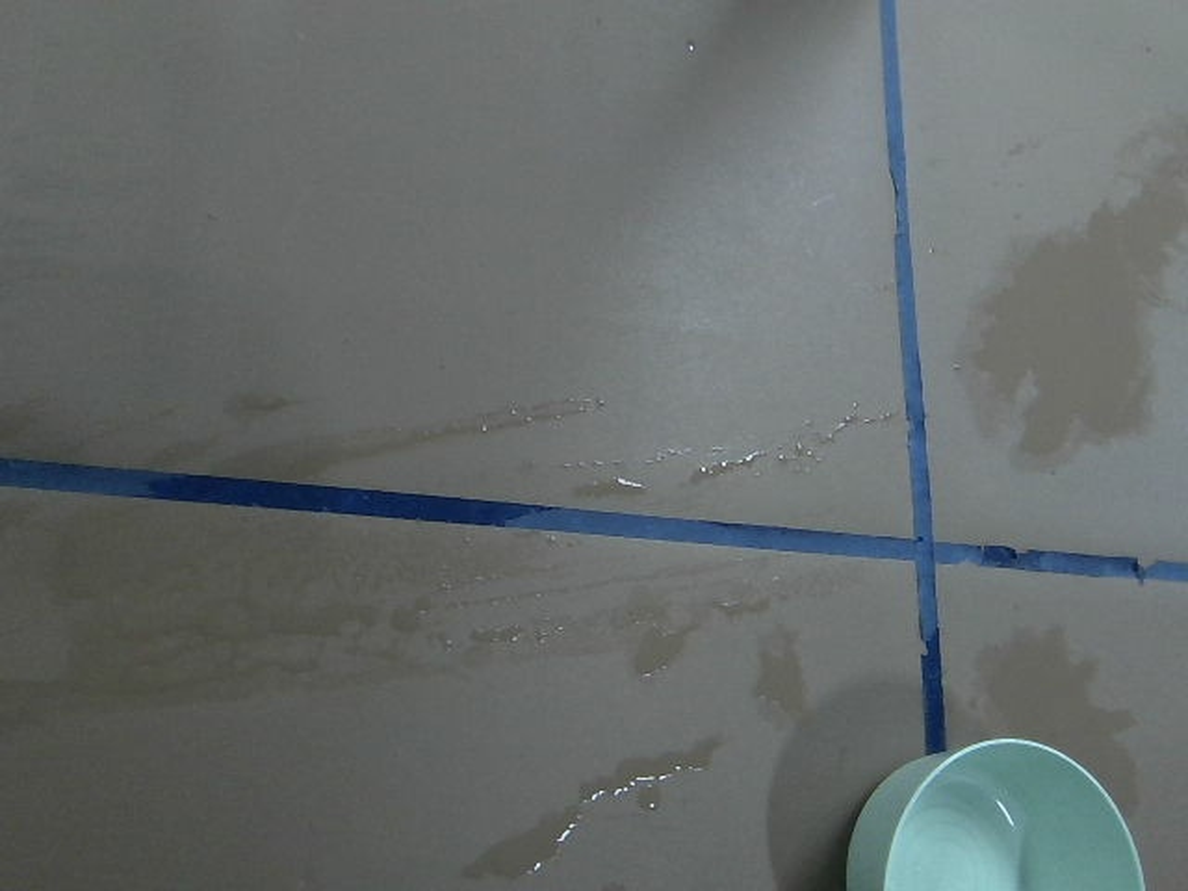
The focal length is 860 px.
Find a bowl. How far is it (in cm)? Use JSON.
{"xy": [999, 815], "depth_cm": 37.2}
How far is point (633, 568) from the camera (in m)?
0.356
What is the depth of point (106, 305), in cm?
32.0
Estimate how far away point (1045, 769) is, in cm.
35.1
